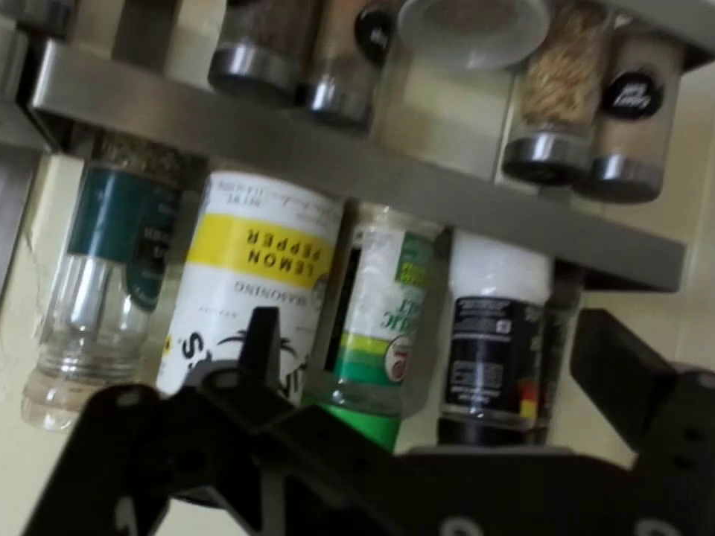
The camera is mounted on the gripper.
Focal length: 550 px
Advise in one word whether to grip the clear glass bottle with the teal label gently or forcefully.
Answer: Gently
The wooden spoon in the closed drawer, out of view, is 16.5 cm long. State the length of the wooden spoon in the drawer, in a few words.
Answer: 16.5 cm
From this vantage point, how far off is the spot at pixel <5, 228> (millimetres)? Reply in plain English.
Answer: Roughly 253 millimeters.
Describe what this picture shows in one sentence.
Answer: A black gripper is in front of metal racks holding various spice containers against a pale wall, with the view appearing upside down and tilted.
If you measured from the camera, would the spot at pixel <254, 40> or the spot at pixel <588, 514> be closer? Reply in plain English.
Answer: The spot at pixel <588, 514> is closer to the camera.
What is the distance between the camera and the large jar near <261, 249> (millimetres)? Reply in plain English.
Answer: Close to 223 millimeters.
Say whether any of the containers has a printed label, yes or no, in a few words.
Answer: Yes, several do.
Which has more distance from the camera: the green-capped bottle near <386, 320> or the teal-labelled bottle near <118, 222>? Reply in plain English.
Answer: The green-capped bottle is further.
